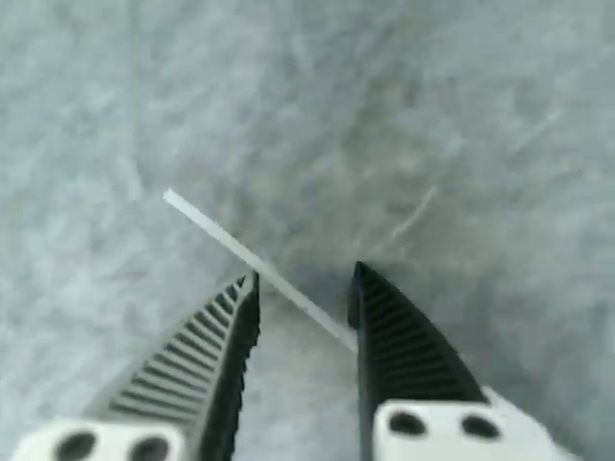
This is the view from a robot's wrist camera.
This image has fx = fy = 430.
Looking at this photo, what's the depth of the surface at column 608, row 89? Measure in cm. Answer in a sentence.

In this image, the depth of the surface at column 608, row 89 is roughly 13.5 centimeters.

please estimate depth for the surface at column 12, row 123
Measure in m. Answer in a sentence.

The surface at column 12, row 123 appears at a camera distance of 0.171 meters.

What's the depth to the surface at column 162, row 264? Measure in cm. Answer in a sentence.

The surface at column 162, row 264 appears at a camera distance of 15.7 centimeters.

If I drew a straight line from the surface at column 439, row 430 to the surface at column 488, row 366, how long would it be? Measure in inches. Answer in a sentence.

As the crow flies, the surface at column 439, row 430 to the surface at column 488, row 366 is 2.5 inches.

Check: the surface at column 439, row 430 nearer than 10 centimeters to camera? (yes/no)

Yes

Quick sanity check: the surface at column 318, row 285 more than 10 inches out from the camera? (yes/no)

No

